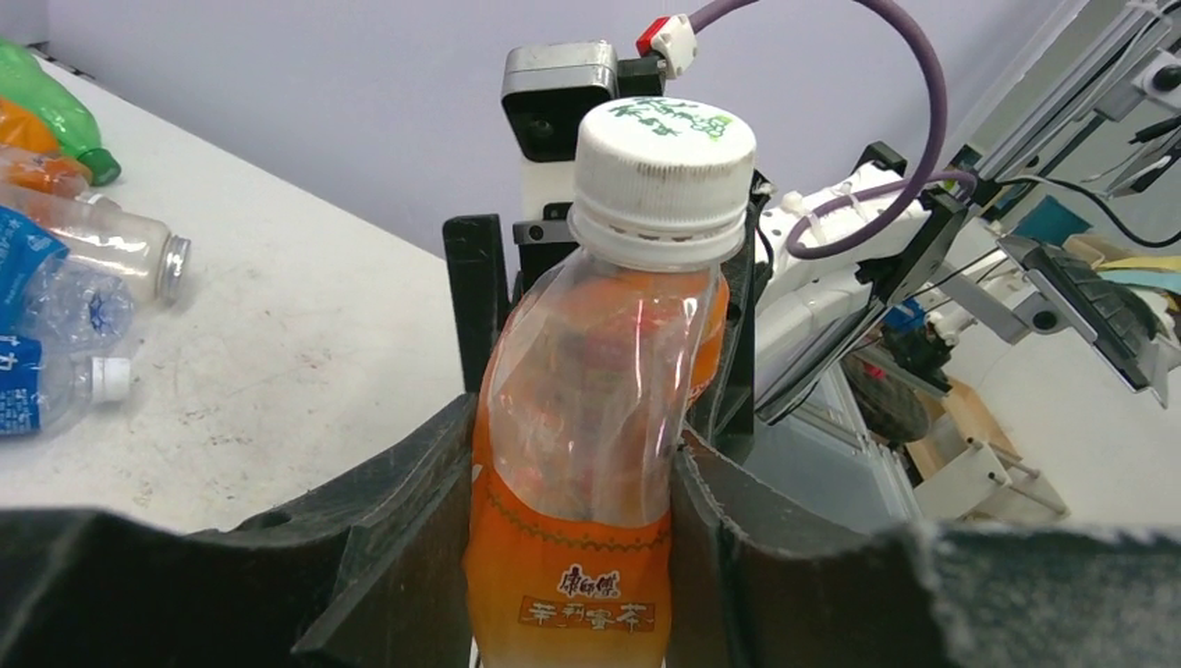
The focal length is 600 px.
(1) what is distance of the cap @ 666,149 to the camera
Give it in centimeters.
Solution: 9.6 centimeters.
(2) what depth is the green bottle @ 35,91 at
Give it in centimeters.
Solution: 55.0 centimeters.
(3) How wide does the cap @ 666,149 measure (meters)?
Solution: 0.031 meters.
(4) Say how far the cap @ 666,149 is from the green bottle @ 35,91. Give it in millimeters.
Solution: 719 millimeters.
